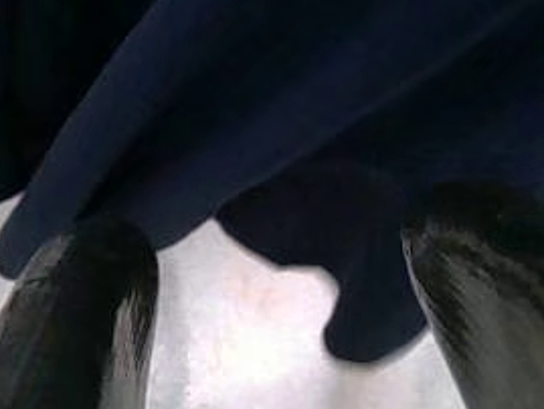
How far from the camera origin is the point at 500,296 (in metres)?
0.08

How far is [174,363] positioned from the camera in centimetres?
77.4

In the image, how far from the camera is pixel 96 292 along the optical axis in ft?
0.24

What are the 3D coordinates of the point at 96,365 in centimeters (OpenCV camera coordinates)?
(-1.4, 1.3, 6.5)

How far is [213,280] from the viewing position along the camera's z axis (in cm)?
79.1

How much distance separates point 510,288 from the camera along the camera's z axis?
76 mm

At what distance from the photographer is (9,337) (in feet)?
0.22

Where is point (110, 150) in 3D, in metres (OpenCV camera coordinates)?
(-0.025, -0.008, 0.127)

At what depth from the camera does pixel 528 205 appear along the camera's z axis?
83mm

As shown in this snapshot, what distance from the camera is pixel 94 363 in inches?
2.55

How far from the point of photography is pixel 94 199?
0.14m
